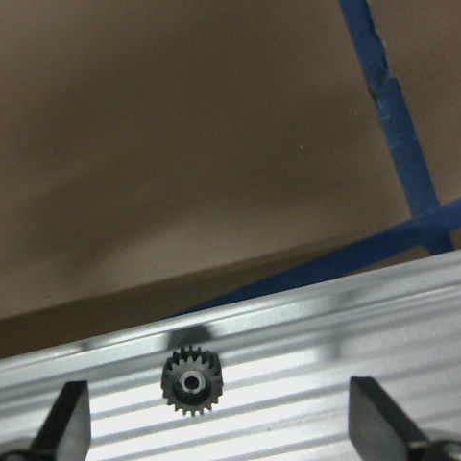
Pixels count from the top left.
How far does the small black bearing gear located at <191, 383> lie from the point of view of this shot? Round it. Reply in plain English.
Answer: The camera is separated from the small black bearing gear located at <191, 383> by 15 centimeters.
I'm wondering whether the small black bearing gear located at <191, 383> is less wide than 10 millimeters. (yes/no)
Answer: No.
